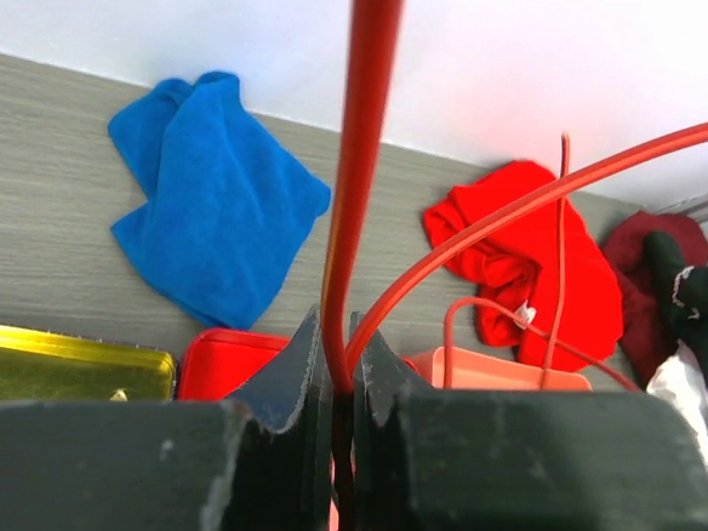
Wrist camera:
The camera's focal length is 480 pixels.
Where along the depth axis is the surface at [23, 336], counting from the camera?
The distance between the lens and the surface at [23, 336] is 0.308 m.
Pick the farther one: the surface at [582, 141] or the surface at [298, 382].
When the surface at [582, 141] and the surface at [298, 382] are compared by camera distance, the farther is the surface at [582, 141].
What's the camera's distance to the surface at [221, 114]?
The surface at [221, 114] is at a depth of 0.378 m.
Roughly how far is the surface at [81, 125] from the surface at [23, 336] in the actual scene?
The actual distance between the surface at [81, 125] and the surface at [23, 336] is close to 0.183 m.
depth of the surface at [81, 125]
The surface at [81, 125] appears at a camera distance of 0.390 m.
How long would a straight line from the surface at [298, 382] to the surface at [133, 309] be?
In the real scene, the surface at [298, 382] and the surface at [133, 309] are separated by 0.319 m, point to point.
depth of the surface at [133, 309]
The distance from the camera to the surface at [133, 309] is 0.363 m.
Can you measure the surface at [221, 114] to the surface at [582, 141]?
The surface at [582, 141] lies at a distance from the surface at [221, 114] of about 0.393 m.
